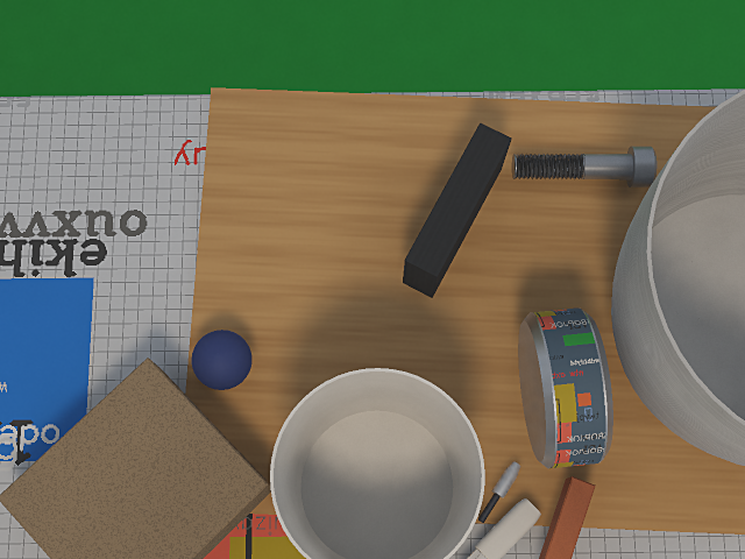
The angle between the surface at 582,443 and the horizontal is 51 deg.
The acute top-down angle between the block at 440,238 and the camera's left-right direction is 62 deg.
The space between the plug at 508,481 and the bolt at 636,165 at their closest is 0.168 m.
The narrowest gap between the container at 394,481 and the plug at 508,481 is 0.015 m.
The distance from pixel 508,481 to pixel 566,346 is 0.101 m.
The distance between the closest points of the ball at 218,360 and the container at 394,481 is 0.050 m.
